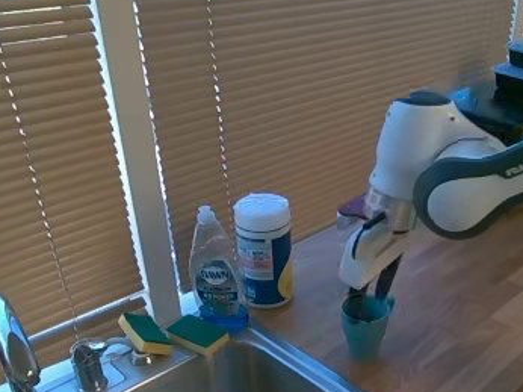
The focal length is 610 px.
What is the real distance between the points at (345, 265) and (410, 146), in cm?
18.1
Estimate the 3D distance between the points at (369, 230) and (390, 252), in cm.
8.0
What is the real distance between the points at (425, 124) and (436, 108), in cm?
2.3
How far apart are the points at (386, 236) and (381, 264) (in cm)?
5.1
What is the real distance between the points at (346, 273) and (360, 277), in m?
0.020
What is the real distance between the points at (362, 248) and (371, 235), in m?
0.024
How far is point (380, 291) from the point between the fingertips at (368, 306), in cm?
4.0
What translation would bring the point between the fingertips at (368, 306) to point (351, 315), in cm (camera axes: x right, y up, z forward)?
-2.9, -1.1, -3.9
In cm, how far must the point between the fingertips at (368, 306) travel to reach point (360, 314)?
5.4
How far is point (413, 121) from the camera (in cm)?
75.8
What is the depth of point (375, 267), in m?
0.859
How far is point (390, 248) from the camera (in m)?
0.879
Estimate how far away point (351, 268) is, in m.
0.828
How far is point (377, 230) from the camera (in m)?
0.832
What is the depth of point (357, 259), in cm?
81.8
